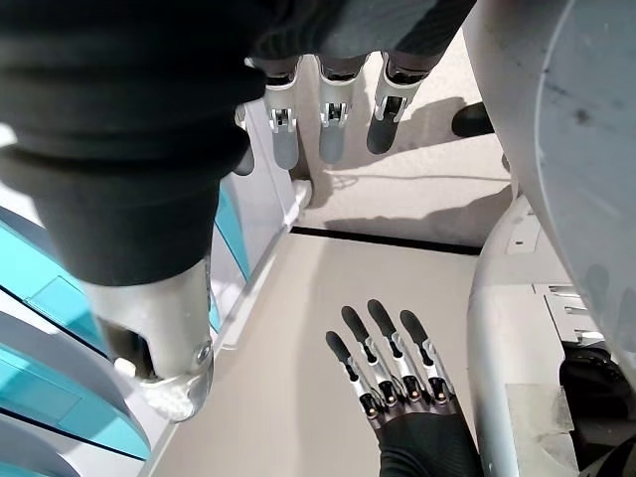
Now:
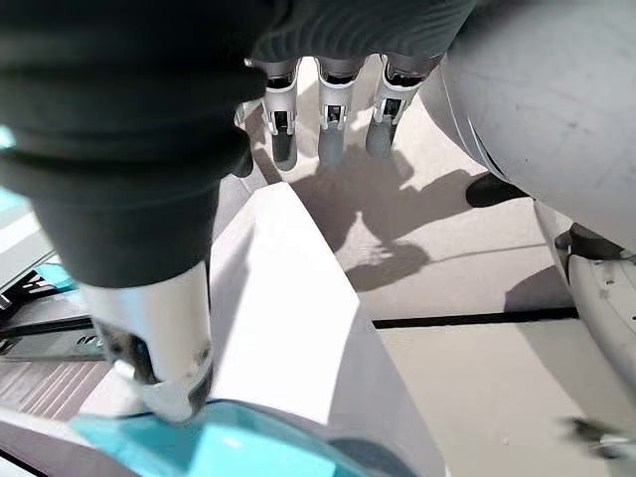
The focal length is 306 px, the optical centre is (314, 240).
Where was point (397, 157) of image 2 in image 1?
hidden
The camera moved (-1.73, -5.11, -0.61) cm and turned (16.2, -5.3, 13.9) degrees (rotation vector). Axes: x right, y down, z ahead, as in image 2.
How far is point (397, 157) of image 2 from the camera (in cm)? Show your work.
Same point in image 1: hidden, so can't triangulate
Depth by eye ≈ 72.9 cm
